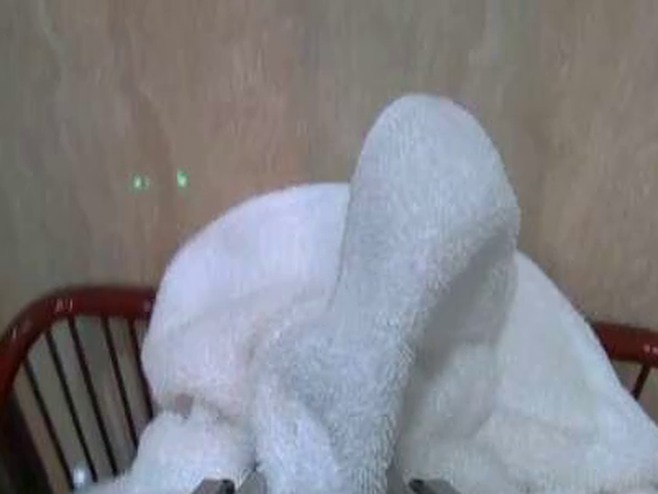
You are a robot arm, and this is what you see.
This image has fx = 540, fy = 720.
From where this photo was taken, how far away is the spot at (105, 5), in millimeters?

~259 mm

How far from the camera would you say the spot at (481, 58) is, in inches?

~10.3 in

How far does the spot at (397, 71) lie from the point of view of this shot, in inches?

~10.4 in

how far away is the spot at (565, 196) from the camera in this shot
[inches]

~11.4 in

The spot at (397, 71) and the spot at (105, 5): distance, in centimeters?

~14.5 cm

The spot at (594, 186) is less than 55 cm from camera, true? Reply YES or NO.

YES

